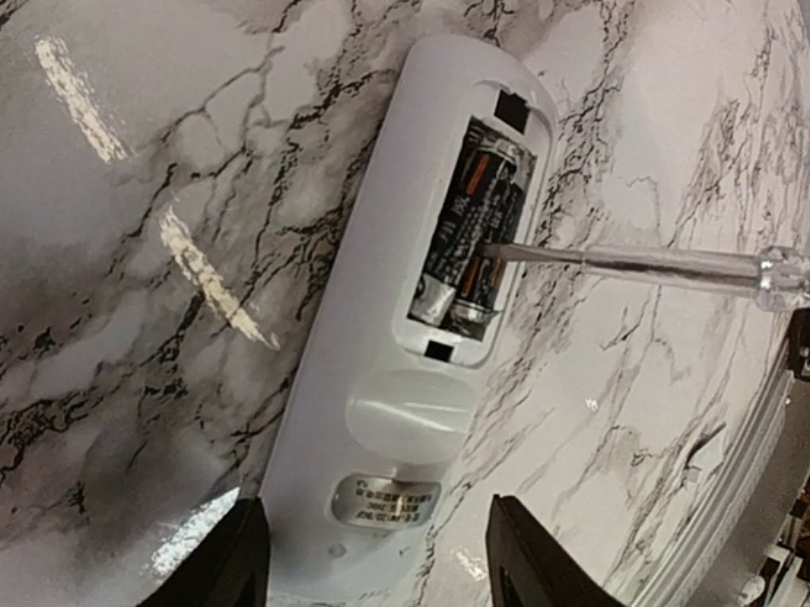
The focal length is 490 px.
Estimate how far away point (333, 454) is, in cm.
9.3
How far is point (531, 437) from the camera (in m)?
0.150
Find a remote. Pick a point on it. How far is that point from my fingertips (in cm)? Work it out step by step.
Where the fingertips would meet: pixel (377, 522), depth ≈ 9.3 cm
Remote: pixel (336, 390), depth ≈ 9.5 cm
Ahead = object depth − fingertip depth = 9.5 − 9.3 = 0.2 cm
Right of the fingertips ≈ -0.8 cm
Down from the fingertips ≈ -2.9 cm
Total distance = √(ahead² + right² + down²) = √(0.2² + (-0.8)² + (-2.9)²) = 3.0 cm
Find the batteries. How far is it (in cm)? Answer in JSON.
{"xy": [469, 235], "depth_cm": 10.2}
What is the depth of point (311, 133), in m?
0.105
